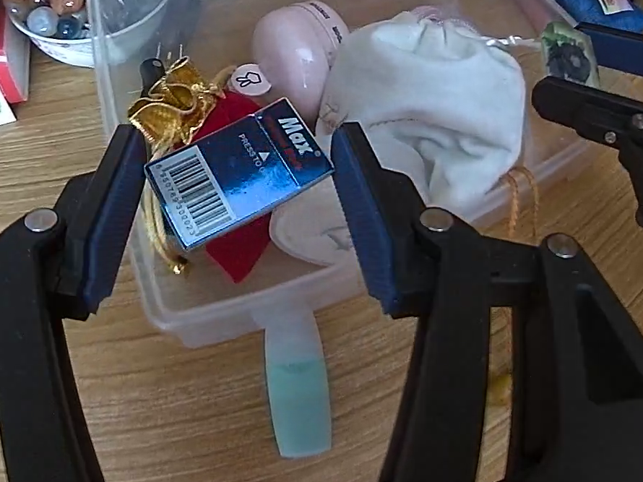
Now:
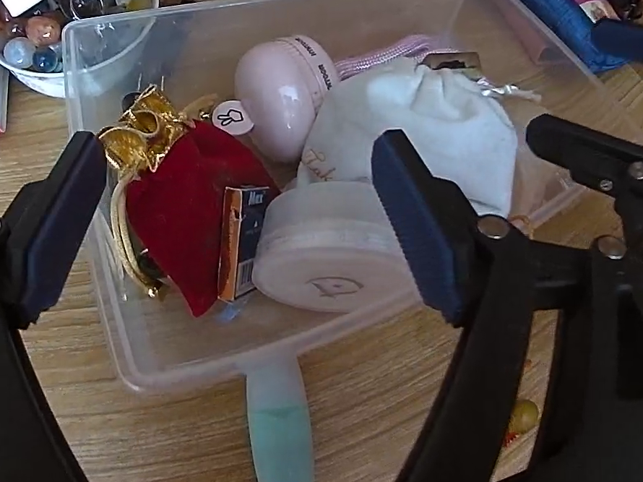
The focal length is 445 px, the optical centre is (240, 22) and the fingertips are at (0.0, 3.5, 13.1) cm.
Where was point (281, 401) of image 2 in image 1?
[298, 356]
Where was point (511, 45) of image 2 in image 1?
[516, 18]
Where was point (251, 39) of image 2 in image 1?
[267, 5]
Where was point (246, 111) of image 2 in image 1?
[264, 73]
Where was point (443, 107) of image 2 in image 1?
[444, 51]
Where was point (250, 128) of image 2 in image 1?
[268, 89]
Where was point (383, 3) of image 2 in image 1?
out of view
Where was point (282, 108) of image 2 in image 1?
[299, 68]
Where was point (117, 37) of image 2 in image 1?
[138, 5]
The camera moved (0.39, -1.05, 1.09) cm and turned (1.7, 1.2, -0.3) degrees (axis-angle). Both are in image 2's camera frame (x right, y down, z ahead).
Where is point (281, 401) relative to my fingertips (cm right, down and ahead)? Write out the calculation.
Same point in image 1: (298, 356)
Lens distortion: too large to triangulate
Depth ≈ 12.9 cm
Right of the camera ≈ 1.7 cm
Down from the camera ≈ 15.2 cm
Offset = (right, down, depth) - fingertips = (1.7, 15.2, 12.9) - (0.0, 3.5, 13.1) = (1.7, 11.7, -0.2) cm
Would closing now pinch that exact spot? no
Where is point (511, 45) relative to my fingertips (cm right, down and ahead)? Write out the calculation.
Same point in image 1: (516, 18)
Lens distortion: too large to triangulate
Depth ≈ 24.4 cm
Right of the camera ≈ 17.2 cm
Down from the camera ≈ 1.4 cm
Offset = (right, down, depth) - fingertips = (17.2, 1.4, 24.4) - (0.0, 3.5, 13.1) = (17.2, -2.1, 11.3) cm
Would closing now pinch that exact spot? no
